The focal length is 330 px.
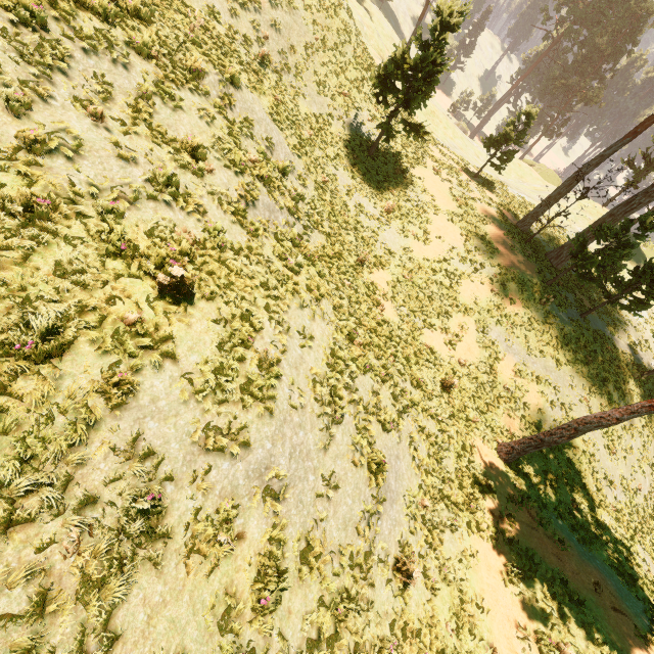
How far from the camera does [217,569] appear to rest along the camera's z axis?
5.05 m

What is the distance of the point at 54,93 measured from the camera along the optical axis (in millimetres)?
6395

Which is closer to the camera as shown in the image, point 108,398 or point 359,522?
point 108,398

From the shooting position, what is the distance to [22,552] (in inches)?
134

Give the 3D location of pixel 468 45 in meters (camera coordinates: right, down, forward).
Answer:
(34.06, -67.75, 78.69)

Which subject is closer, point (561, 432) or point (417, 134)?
point (561, 432)

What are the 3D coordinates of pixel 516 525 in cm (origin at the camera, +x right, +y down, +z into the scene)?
(755, 792, 1302)

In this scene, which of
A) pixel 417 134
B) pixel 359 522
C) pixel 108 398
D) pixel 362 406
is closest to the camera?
pixel 108 398

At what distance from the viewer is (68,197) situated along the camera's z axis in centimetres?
564

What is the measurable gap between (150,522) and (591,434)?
22504 mm

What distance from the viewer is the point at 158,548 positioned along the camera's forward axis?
451 cm

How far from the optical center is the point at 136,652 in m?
3.80

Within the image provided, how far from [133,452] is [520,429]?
1770cm

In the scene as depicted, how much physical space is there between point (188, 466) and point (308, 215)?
11.4 metres

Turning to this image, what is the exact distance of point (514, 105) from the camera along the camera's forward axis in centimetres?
7388

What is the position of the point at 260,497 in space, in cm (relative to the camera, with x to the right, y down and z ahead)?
(-124, 314, 604)

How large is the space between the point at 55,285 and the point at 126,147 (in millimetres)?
4076

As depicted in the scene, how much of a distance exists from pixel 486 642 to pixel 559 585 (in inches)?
170

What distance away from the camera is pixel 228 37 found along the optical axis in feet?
47.0

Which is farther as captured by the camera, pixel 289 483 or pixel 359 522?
pixel 359 522

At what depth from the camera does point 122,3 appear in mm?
9039

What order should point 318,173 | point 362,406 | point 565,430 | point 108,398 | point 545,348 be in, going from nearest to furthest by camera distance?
point 108,398 < point 362,406 < point 565,430 < point 318,173 < point 545,348

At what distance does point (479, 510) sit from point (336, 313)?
950 cm
